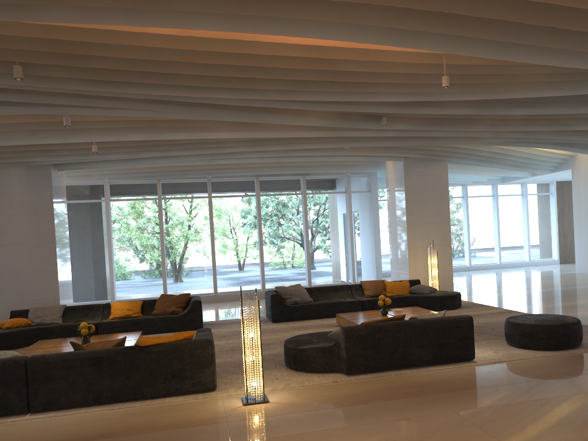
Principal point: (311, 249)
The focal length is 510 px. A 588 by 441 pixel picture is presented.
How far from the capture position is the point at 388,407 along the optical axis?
4.82 metres

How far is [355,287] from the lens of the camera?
11.2m

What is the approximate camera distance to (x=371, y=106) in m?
7.72

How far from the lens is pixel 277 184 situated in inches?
593

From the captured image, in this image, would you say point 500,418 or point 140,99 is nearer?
point 500,418

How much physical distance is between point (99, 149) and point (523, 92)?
781cm

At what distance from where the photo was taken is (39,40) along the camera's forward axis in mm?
5321

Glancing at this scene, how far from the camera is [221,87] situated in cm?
652

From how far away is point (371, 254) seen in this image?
15765 mm

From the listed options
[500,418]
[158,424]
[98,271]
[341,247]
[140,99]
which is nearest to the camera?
[500,418]

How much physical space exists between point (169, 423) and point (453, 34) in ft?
15.9

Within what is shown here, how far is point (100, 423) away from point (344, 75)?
4.97m

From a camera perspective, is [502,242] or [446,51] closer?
[446,51]

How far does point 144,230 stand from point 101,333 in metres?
5.41

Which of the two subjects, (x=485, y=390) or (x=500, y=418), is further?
(x=485, y=390)

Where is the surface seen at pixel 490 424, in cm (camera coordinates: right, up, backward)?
(149, -146, -425)

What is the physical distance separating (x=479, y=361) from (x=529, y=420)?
6.45 feet

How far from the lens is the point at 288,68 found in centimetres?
628

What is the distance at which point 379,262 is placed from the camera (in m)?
15.6

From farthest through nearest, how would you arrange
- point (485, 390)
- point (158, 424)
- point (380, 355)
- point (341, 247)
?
point (341, 247) > point (380, 355) > point (485, 390) > point (158, 424)

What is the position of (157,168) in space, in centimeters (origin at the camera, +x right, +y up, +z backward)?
(-411, 216, -1352)

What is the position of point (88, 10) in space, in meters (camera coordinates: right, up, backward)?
(-1.84, 1.98, -4.20)

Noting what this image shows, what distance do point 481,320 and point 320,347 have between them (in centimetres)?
417
